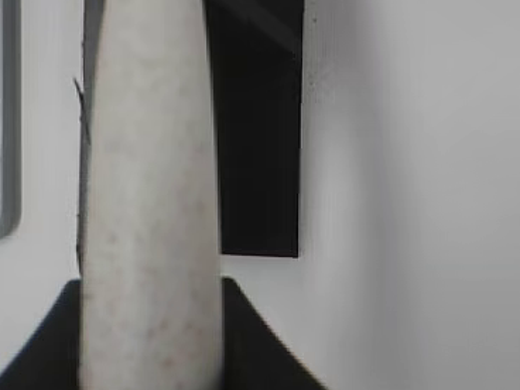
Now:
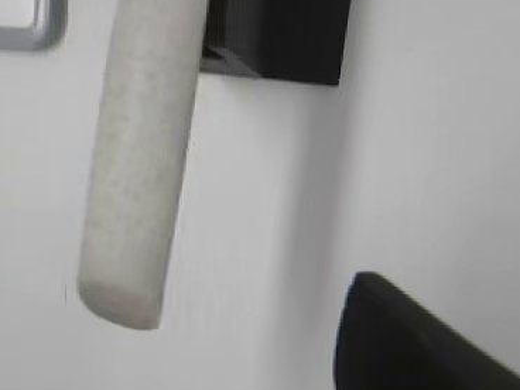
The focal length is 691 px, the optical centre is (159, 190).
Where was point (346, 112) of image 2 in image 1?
[311, 280]
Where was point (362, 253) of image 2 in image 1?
out of view
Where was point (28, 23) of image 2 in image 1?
out of view
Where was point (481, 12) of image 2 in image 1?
[428, 174]
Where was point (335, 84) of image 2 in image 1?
[295, 256]
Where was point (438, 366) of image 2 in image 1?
on the gripper
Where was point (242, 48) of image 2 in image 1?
hidden
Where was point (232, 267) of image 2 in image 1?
out of view
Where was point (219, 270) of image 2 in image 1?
out of view
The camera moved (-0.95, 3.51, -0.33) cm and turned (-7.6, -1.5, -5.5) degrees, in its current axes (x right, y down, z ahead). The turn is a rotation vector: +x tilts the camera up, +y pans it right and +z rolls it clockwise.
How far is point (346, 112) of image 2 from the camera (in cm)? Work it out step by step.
In image 1: (311, 280)
Lens distortion: small
With the camera's turn undone = (311, 280) rotated by (7.6, 1.5, 5.5) degrees = (324, 203)
Shift in y = 203 - 112 = 91 px
Pixels from centre = 203 - 190 = 13 px
Depth = (focal length * move down - pixels from centre * move ahead) / shift = (691 * 3.51 - 13 * (-0.33)) / 91 = (2425.41 - (-4.29)) / 91 = 2429.7 / 91 = 26.7 cm
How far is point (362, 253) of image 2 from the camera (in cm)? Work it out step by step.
In image 1: out of view, so can't triangulate
Depth by eye ≈ 27.2 cm
